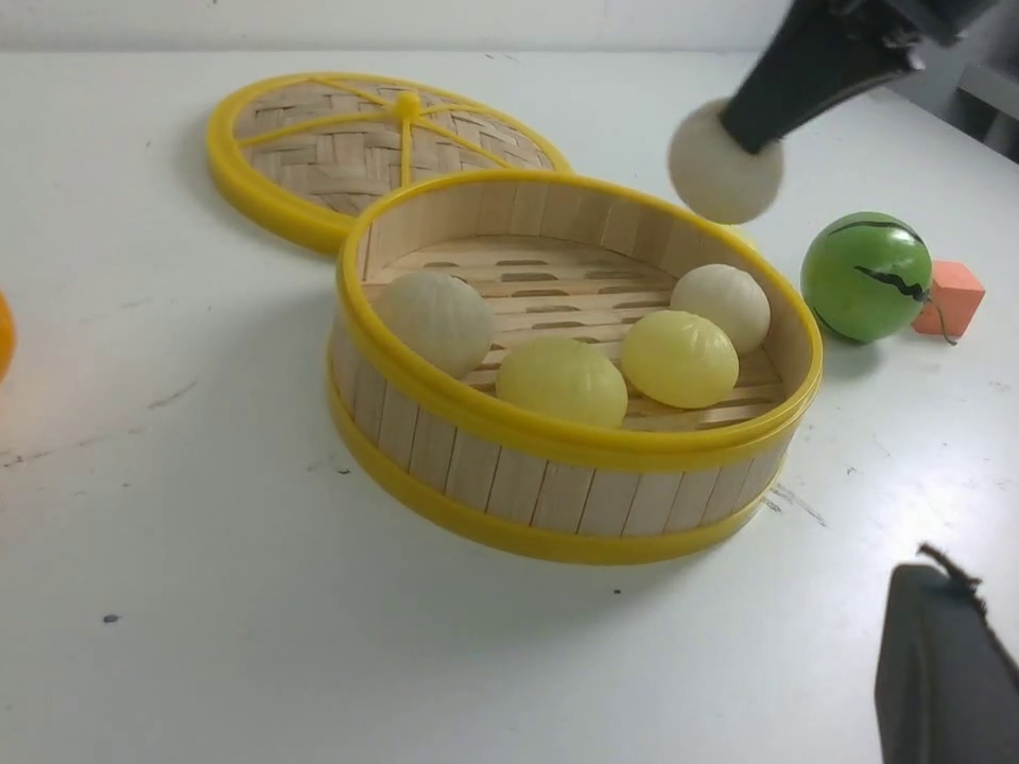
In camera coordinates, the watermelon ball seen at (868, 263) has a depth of 54 centimetres.
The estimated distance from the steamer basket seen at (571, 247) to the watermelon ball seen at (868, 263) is 17 centimetres.
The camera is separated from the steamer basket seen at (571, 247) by 53 centimetres.
